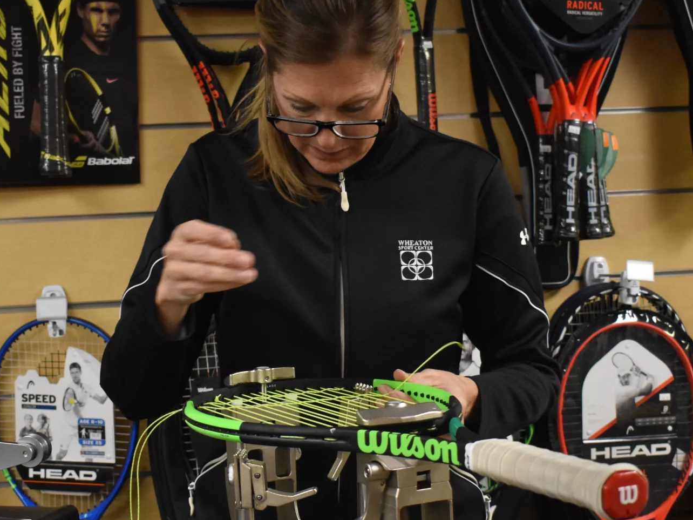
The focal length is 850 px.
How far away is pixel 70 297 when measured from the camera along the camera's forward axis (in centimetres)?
218

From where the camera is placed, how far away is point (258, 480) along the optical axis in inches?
43.3

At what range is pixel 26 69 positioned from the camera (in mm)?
2137

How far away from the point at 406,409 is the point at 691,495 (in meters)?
1.77

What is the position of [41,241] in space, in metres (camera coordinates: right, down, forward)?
(-0.80, -0.05, 2.17)

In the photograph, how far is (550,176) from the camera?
86.1 inches

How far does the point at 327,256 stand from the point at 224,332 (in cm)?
24

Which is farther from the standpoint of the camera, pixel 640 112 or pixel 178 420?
pixel 640 112

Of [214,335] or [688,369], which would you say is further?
[688,369]

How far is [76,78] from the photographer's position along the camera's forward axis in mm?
2144

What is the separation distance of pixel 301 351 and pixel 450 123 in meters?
1.04

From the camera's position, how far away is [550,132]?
221 centimetres

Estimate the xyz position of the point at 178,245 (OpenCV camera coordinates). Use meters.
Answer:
(-0.24, -0.02, 1.18)

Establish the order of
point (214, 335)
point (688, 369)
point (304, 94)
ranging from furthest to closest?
point (688, 369) → point (214, 335) → point (304, 94)

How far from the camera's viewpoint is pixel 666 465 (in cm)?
226

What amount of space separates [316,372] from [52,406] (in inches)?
38.3

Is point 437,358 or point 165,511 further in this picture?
point 165,511

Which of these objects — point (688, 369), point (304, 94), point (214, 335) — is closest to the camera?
point (304, 94)

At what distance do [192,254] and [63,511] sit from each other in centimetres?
53

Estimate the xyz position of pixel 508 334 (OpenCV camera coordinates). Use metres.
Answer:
(0.30, 0.14, 1.57)

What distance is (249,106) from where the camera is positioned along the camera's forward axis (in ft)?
5.18

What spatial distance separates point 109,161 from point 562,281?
4.08 ft

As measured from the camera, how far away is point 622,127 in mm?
2414
